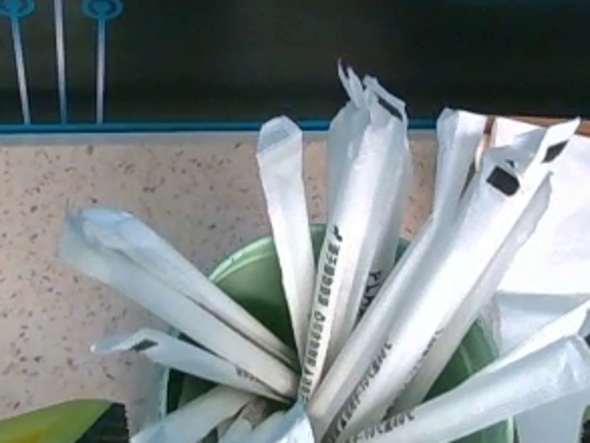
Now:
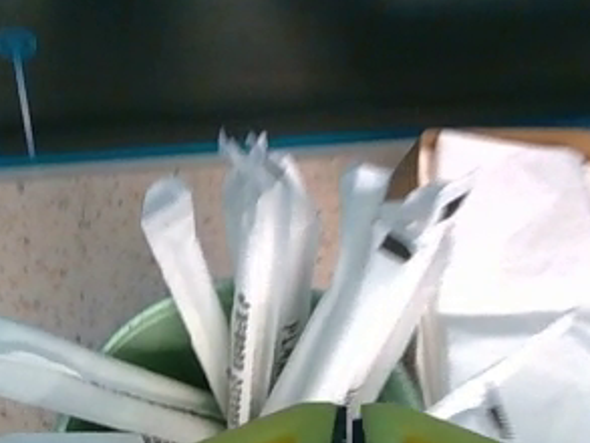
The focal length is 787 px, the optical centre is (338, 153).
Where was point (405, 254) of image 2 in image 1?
[510, 189]
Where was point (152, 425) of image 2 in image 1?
[241, 357]
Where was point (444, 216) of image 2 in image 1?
[545, 158]
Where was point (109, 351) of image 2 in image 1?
[213, 281]
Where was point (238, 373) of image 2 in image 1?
[322, 310]
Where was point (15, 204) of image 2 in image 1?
[84, 165]
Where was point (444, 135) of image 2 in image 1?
[499, 120]
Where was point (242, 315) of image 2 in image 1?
[335, 249]
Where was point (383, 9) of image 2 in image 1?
out of view
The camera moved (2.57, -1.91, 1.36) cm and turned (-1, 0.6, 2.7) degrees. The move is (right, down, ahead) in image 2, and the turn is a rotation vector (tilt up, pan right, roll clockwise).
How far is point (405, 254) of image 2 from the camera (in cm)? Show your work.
Same point in image 1: (510, 189)
Lens distortion: small
With the camera's turn undone = (510, 189) rotated by (1, -0.6, -2.7) degrees = (502, 167)
Disparity in x = 502 - 405 = 97 px
Pixels from centre = 502 - 338 = 164 px
Depth = (focal length * move right - pixels from centre * move ahead) / disparity = (787 * 2.57 - 164 * 1.36) / 97 = (2022.59 - 223.04) / 97 = 1799.55 / 97 = 18.6 cm
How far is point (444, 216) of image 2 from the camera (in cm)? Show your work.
Same point in image 1: (545, 158)
Lens distortion: small
With the camera's turn undone = (545, 158) rotated by (1, -0.6, -2.7) degrees = (536, 135)
Disparity in x = 536 - 444 = 92 px
Pixels from centre = 536 - 338 = 198 px
Depth = (focal length * move right - pixels from centre * move ahead) / disparity = (787 * 2.57 - 198 * 1.36) / 92 = (2022.59 - 269.28) / 92 = 1753.31 / 92 = 19.1 cm
